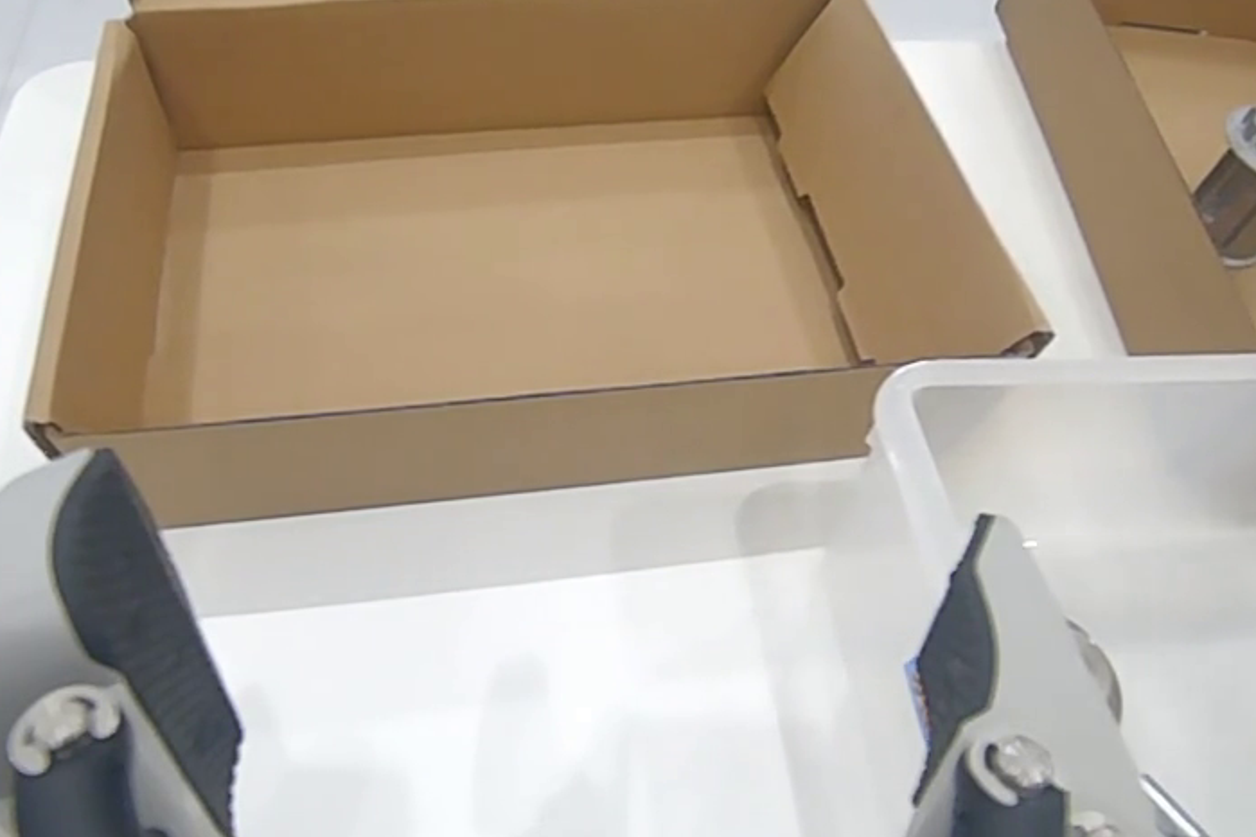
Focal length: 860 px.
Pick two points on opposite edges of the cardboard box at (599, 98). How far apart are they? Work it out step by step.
Real span ≈ 31.4 cm
Edge pixels: (81, 151), (898, 68)
Span in pixels = √((898 − 81)² + (151 − 68)²) = 821 px
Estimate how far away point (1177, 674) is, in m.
0.295
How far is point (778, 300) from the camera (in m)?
0.371
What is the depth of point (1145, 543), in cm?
32.0
